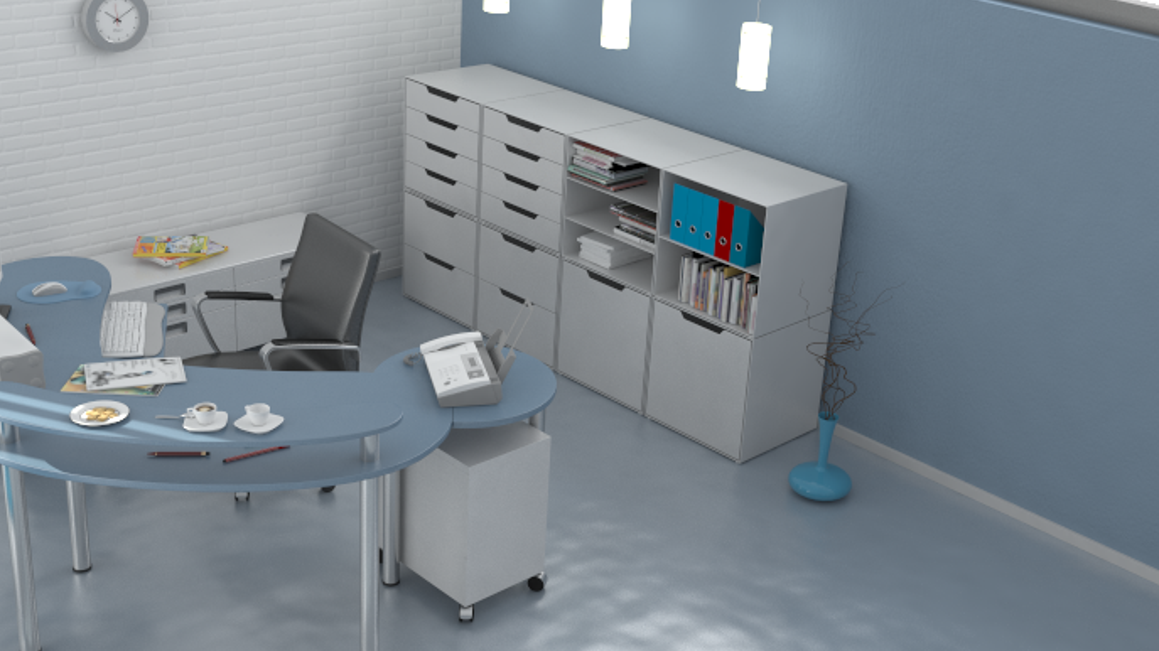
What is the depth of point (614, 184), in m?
6.604
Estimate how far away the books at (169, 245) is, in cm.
656.8
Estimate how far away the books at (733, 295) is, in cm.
622.7
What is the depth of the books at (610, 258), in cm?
677.0
